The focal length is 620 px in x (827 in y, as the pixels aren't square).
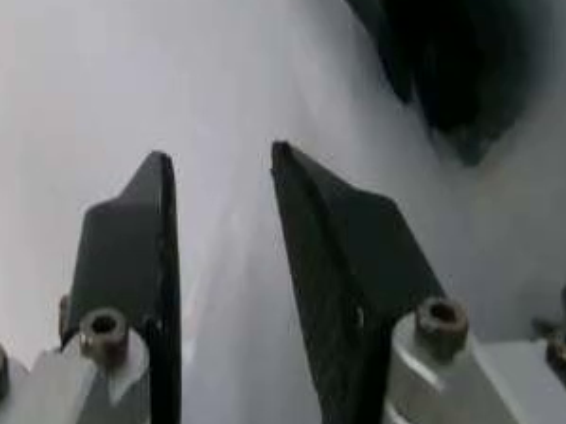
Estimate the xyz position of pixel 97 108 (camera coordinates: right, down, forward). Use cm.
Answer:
(-10.5, -4.4, 33.7)

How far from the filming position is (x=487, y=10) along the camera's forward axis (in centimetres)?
17.5

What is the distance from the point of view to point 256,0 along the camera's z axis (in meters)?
0.241

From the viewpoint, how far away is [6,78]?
1.330 ft

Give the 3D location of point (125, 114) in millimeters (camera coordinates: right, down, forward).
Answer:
(-85, -39, 322)

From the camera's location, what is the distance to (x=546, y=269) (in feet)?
0.633

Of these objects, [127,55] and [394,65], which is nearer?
[394,65]

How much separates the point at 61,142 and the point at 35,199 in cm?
7.2

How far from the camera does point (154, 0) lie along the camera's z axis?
279 millimetres

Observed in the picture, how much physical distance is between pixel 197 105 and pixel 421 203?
109mm

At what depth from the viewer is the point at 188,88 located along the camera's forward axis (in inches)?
11.07

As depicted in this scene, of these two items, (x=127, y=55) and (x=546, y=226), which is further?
(x=127, y=55)

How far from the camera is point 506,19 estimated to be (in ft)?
0.569

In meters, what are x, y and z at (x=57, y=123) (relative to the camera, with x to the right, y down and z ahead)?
(-0.143, -0.042, 0.373)

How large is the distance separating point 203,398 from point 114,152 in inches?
4.61

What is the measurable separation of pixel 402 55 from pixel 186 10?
128 millimetres

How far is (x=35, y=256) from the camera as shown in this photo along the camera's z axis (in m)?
0.461

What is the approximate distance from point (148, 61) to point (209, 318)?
105 millimetres

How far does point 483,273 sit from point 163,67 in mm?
158

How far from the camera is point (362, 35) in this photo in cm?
21.6
